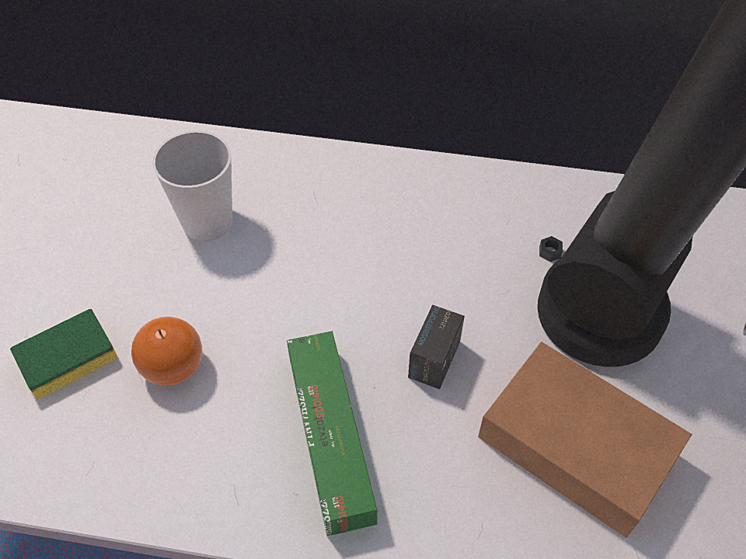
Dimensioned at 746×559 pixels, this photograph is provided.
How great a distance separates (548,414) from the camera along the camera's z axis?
83.6 centimetres

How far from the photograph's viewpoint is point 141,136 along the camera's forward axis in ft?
3.70

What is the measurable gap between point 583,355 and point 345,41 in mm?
639

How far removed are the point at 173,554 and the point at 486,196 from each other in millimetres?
563

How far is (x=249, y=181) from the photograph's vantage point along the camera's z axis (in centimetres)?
108.2

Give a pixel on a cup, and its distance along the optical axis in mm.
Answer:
(196, 167), 1012 mm

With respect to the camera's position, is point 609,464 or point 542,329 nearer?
point 609,464

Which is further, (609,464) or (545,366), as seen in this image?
(545,366)

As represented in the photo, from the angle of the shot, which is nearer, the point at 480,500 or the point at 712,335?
the point at 480,500

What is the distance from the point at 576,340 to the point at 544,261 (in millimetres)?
136

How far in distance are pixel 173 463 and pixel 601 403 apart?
0.44m

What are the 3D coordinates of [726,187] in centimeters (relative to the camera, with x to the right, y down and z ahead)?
(30.2, -7.9, 71.6)

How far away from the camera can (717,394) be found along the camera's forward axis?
0.91 m

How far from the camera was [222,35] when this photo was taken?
131.1 centimetres

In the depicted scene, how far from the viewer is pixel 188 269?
3.281 ft

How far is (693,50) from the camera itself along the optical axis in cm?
119.4

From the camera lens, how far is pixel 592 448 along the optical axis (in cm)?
81.6

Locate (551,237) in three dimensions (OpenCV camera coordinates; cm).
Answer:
(21.5, -5.1, 101.3)
